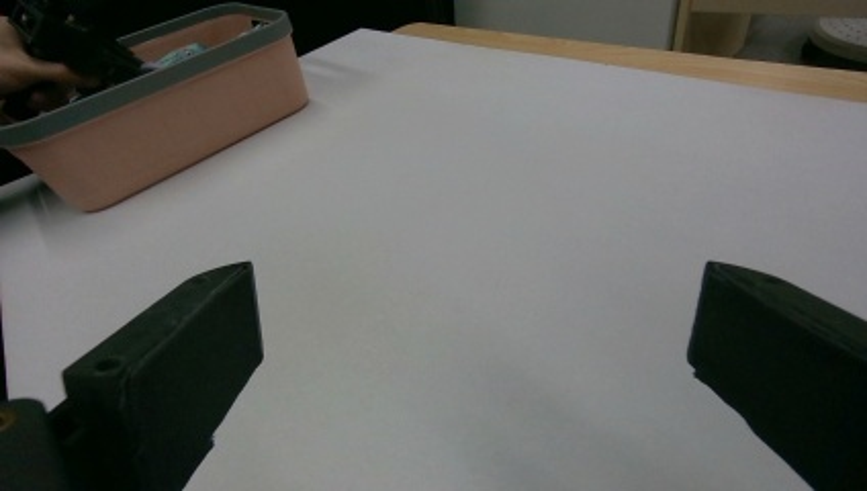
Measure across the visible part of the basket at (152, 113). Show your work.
Physical size ≈ 24.4 cm
Edges: (27, 166), (290, 35)
Size in pixels = √((290 - 27)² + (166 - 35)²) = 294 px
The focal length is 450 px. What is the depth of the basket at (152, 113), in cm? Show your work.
Depth = focal length · physical size / size in pixels = 450 · 24.4 / 294 = 37.3 cm
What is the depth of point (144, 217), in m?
0.365
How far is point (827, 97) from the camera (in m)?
0.335
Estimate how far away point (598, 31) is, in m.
1.444
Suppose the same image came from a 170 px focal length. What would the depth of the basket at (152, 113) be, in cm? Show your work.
Depth = focal length · physical size / size in pixels = 170 · 24.4 / 294 = 14.1 cm
